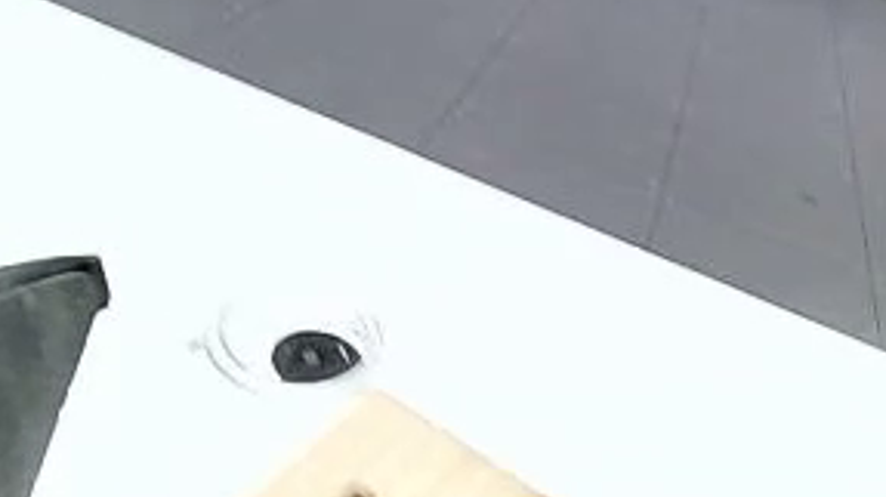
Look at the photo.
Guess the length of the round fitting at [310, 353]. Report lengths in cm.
6.8
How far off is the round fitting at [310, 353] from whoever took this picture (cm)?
35.8
